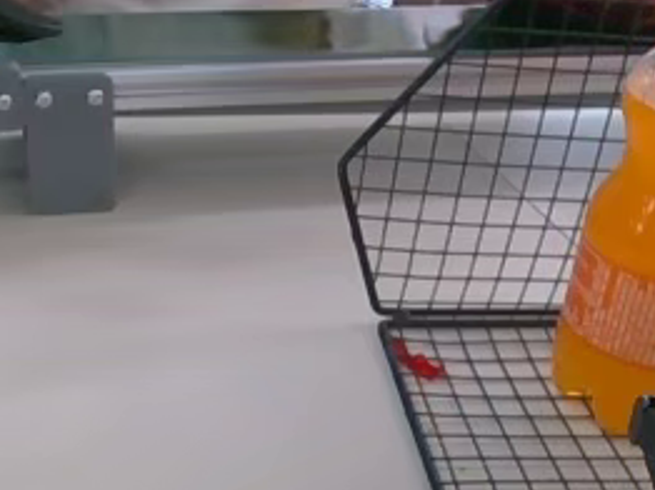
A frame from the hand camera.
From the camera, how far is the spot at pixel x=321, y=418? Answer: 35.6 centimeters
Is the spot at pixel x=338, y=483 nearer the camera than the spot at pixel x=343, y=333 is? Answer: yes
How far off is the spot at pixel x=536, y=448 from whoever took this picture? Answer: 35.3 centimeters
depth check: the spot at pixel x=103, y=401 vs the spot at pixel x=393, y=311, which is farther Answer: the spot at pixel x=393, y=311
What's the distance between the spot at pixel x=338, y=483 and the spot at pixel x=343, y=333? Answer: 9.4 centimeters
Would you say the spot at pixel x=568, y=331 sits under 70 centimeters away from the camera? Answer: yes
